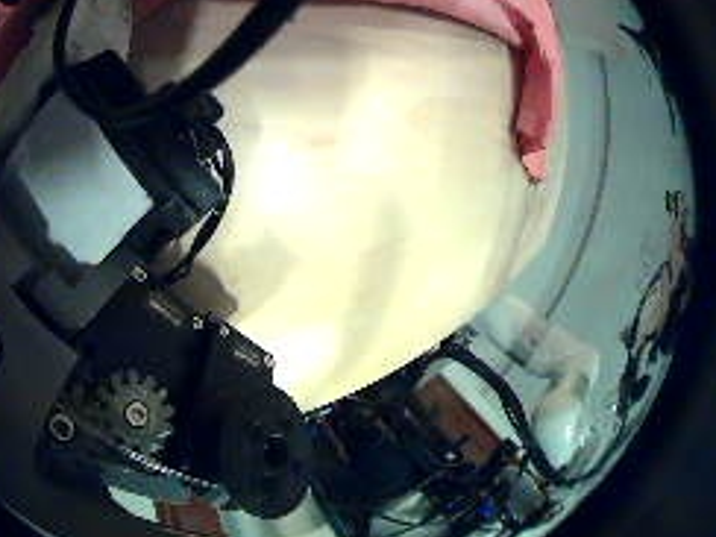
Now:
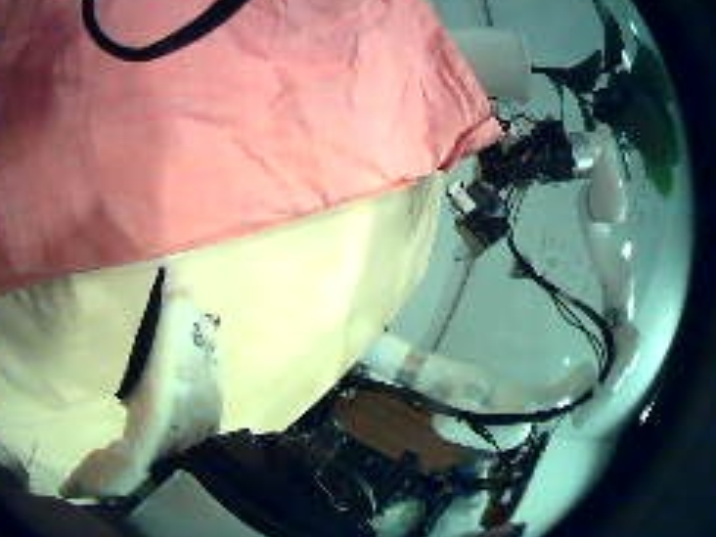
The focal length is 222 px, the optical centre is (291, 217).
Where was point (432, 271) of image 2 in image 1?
[537, 262]
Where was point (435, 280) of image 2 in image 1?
[538, 273]
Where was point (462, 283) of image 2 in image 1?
[563, 281]
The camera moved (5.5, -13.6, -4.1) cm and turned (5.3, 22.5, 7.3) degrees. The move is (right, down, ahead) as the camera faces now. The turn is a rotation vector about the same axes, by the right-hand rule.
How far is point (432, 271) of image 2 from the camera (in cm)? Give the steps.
Same point in image 1: (537, 262)
Lens distortion: too large to triangulate
Depth by eye ~ 105.5 cm
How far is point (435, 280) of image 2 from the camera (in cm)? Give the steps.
Same point in image 1: (538, 273)
Lens distortion: too large to triangulate
Depth by eye ~ 105.2 cm
